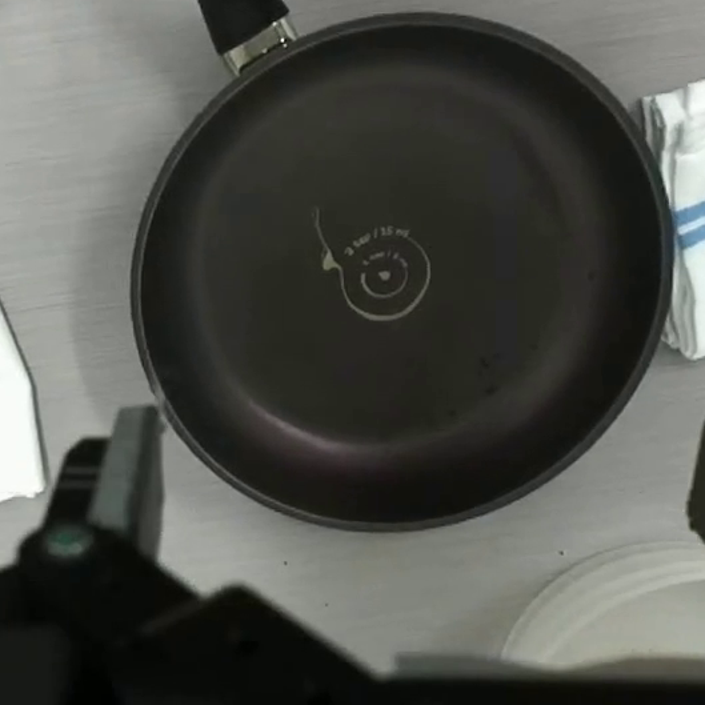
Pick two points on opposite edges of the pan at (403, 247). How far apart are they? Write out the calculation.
Actual size ≈ 27.9 cm
Edge pixels: (152, 192), (660, 186)
Apparent size = √((660 − 152)² + (192 − 186)²) = 508 px
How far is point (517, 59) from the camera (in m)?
0.538
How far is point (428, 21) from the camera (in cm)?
52.4
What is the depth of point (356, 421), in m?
0.640
